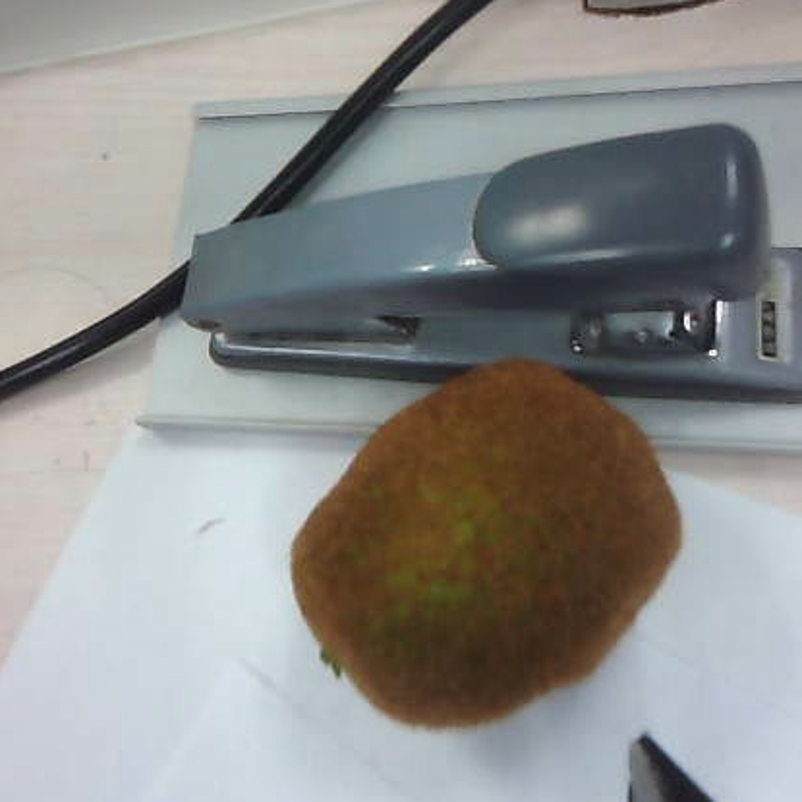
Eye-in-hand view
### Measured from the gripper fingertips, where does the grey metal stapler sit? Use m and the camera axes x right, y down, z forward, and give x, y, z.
(0.049, -0.061, 0.049)

